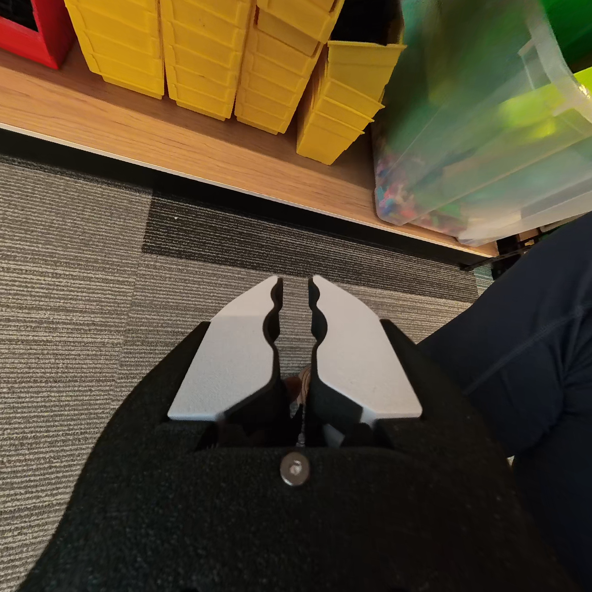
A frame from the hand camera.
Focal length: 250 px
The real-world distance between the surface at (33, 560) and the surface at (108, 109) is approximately 615 millimetres.
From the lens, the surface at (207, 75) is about 371 millimetres away.
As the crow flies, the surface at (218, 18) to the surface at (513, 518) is 486 millimetres.
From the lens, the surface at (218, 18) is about 308 millimetres away.
